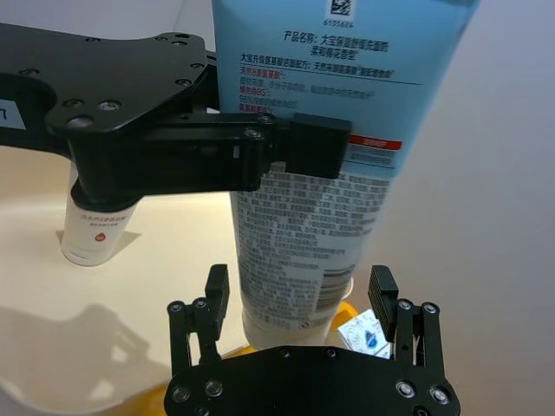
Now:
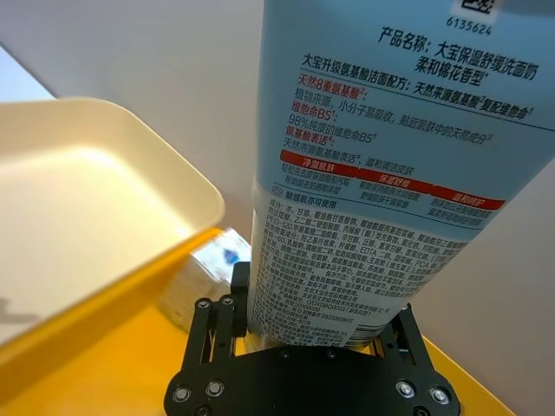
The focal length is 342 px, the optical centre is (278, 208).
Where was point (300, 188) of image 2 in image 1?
moved
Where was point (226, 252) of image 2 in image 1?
[367, 334]
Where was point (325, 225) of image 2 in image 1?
moved
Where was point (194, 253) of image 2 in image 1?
[341, 328]
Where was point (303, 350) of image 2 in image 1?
on the gripper
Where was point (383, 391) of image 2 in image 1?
on the gripper
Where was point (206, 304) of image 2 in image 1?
on the gripper
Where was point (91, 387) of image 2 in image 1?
out of view
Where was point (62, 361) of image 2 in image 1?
hidden
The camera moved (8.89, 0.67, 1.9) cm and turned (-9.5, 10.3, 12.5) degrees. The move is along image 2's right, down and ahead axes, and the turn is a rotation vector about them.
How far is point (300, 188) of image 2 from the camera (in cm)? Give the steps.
Match in image 1: it moved, so can't triangulate
Estimated depth ~ 8.0 cm
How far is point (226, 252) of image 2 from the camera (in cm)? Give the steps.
Match in image 1: (367, 334)
Lens distortion: small
Corrected for the turn = (367, 334) rotated by (9.5, -10.3, -12.5) degrees = (319, 256)
Disparity in x = 319 - 226 = 93 px
Pixels from centre = 319 - 278 = 41 px
Depth = (focal length * move right - pixels from centre * move ahead) / disparity = (342 * 8.89 - 41 * 1.9) / 93 = (3040.38 - 77.9) / 93 = 2962.48 / 93 = 31.9 cm
